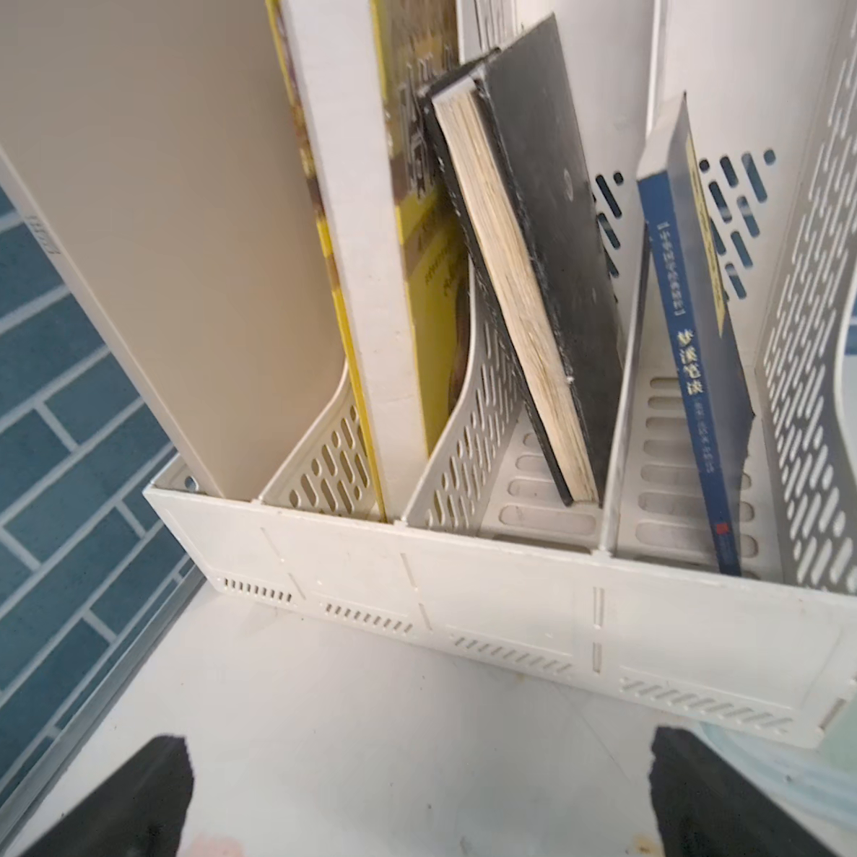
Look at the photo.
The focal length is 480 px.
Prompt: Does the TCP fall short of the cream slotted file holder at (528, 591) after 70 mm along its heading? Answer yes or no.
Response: Yes

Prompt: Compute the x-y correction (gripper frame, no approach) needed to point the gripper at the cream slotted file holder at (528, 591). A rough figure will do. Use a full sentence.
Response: The sideways and vertical offset from the gripper's axis to the cream slotted file holder at (528, 591) is 44 mm to the right and 42 mm down.

